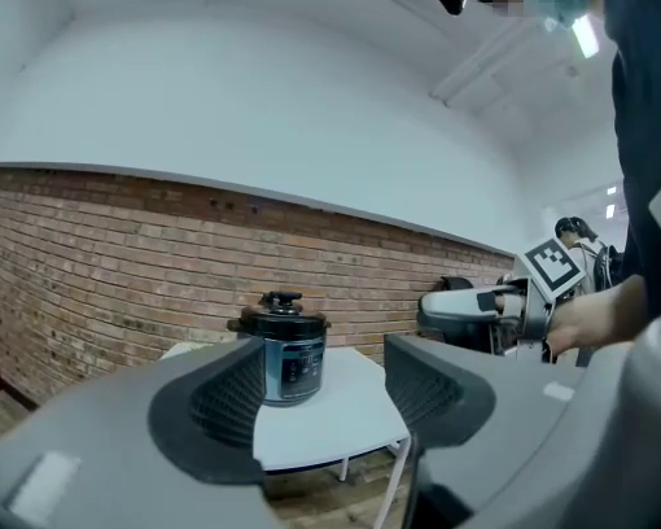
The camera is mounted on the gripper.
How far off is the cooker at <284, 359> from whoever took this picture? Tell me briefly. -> About 41.8 centimetres from the camera.
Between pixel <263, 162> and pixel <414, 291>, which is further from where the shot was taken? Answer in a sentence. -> Pixel <414, 291> is farther.
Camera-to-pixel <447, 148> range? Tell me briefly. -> Roughly 127.2 centimetres from the viewpoint.
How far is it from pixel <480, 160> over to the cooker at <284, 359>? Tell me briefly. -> Estimated: 227.8 centimetres.
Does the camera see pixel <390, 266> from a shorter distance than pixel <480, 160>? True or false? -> True.
